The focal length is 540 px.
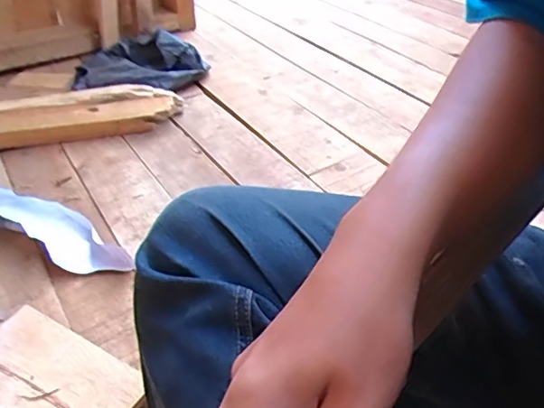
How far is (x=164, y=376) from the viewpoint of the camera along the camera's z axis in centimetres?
33.5

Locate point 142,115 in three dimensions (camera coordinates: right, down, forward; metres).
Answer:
(-0.214, -0.147, 0.896)

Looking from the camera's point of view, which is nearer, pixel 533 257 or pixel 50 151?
pixel 533 257

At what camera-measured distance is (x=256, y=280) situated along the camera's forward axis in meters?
0.341

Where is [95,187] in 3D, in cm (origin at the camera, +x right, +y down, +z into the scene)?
(-25.7, -2.4, 78.9)

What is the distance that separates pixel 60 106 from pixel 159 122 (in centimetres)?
16.4

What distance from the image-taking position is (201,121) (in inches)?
36.67

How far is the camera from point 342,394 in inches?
8.46

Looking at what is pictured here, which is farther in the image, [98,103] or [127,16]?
[127,16]

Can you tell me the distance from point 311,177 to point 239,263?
44.0 centimetres

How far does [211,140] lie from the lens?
34.38 inches

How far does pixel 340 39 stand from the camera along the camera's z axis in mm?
1216

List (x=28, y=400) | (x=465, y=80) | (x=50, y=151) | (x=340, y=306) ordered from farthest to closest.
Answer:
(x=50, y=151) → (x=28, y=400) → (x=465, y=80) → (x=340, y=306)

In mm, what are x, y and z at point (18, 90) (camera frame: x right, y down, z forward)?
(-502, -225, 1075)

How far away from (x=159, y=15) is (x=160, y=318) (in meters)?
1.004

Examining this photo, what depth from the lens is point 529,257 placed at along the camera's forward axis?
37.0cm

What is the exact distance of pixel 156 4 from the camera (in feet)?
4.026

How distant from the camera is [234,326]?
0.323 metres

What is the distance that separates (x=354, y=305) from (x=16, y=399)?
388 mm

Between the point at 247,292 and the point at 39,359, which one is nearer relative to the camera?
the point at 247,292

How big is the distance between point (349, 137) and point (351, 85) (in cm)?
19.8

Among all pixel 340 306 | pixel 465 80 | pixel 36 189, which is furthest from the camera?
pixel 36 189

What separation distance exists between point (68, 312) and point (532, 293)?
18.04 inches
